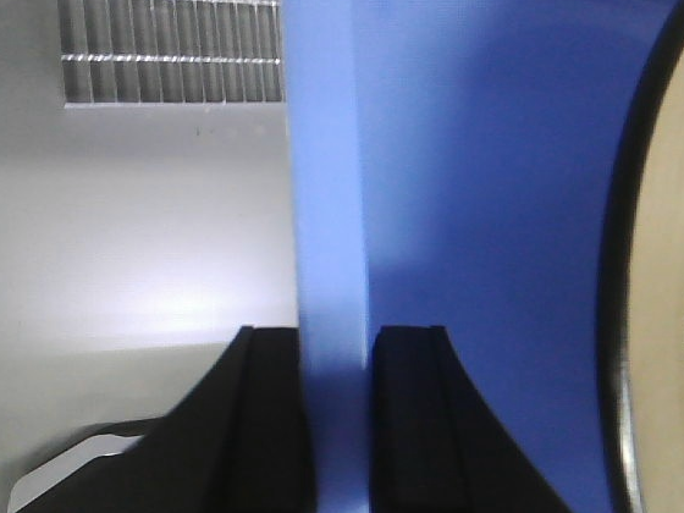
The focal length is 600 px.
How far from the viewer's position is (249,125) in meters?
1.098

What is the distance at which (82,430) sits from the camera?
3.362 ft

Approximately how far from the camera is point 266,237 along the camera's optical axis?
112.4 centimetres

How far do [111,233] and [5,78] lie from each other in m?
0.291

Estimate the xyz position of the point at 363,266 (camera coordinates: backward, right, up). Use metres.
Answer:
(-0.108, 0.004, -0.002)

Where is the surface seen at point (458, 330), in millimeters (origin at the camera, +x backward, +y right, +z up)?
(-194, 37, -24)

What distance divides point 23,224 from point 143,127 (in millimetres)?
245

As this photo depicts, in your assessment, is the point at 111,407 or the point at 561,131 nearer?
the point at 561,131

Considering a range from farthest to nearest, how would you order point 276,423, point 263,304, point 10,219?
1. point 263,304
2. point 10,219
3. point 276,423

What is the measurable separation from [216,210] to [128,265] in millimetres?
176

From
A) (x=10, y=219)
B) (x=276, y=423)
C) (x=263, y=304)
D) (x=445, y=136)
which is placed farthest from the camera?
(x=263, y=304)

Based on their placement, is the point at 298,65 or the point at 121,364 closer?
the point at 298,65

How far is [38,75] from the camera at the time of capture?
0.958 meters

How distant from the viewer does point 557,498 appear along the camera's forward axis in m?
0.071

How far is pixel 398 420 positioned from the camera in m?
0.084

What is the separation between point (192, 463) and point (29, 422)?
3.498 ft

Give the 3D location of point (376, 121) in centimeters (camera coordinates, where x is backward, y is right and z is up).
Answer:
(-19.0, 1.1, 4.3)

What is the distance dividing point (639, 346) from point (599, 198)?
0.102 meters

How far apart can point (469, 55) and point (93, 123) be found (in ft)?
3.062

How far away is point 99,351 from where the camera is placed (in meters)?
1.025

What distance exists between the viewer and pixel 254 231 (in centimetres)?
111.5

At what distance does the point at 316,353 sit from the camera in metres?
0.100

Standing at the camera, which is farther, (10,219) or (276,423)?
(10,219)
